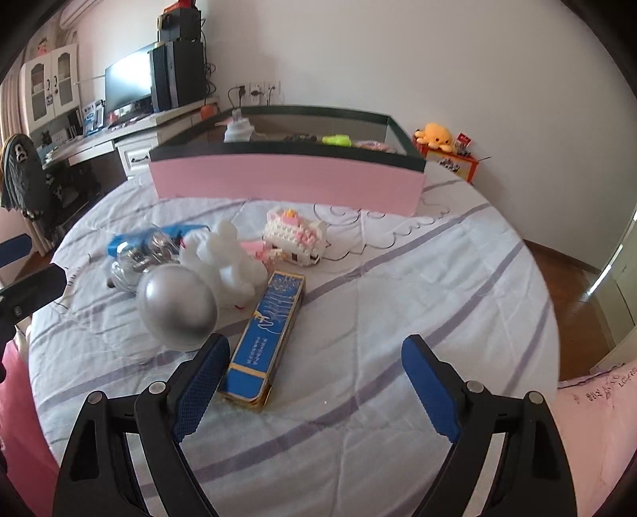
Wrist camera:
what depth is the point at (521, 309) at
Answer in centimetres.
13.8 centimetres
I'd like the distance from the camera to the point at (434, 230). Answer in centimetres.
20.0 centimetres
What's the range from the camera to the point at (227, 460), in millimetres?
78 millimetres
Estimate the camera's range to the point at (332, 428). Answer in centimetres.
9.3 centimetres
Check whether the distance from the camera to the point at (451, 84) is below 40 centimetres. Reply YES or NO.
NO
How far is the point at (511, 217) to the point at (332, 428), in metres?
1.883 metres
